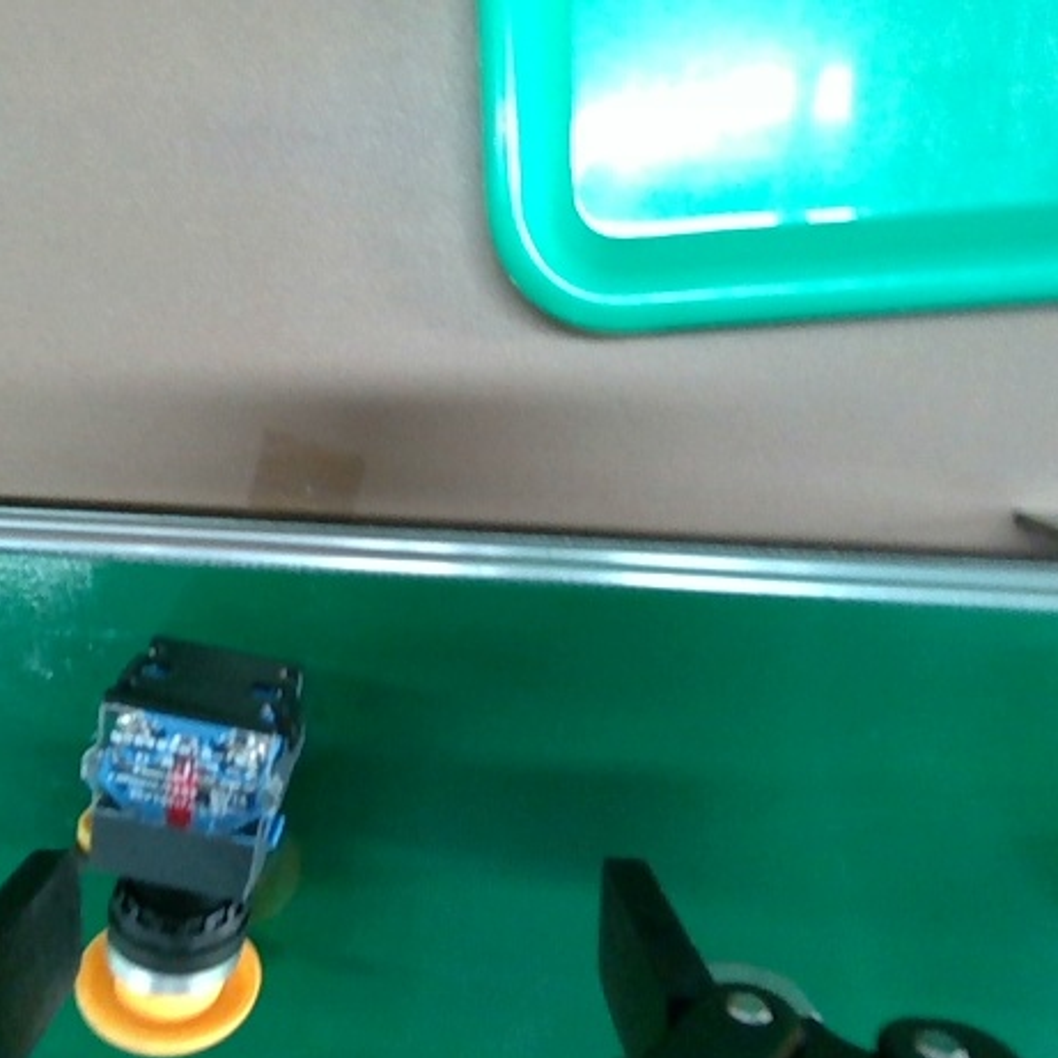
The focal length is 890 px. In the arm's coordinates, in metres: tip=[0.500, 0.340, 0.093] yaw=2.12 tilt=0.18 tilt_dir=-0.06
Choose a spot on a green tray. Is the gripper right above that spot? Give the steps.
Green tray: at (710, 161)
Where the gripper would land: (370, 796)
Gap right in the picture ≈ 0.076 m
Gap up in the picture ≈ 0.136 m
Picture right, in the arm's axes = (cos(yaw), sin(yaw)) = (cos(2.12), sin(2.12)) = (-0.522, 0.853)
Picture up, in the arm's axes = (-sin(yaw), cos(yaw)) = (-0.853, -0.522)
Move = gap right × picture right + gap up × picture up = 0.076 × (-0.522, 0.853) + 0.136 × (-0.853, -0.522) = (-0.156, -0.006) m
New position = tip + move = (0.500, 0.340) + (-0.156, -0.006) = (0.344, 0.334) m
Distance to move = √((-0.156)² + (-0.006)²) = 0.156 m
Lined up (within 0.02 m)? 0.156 ≥ 0.02, so no
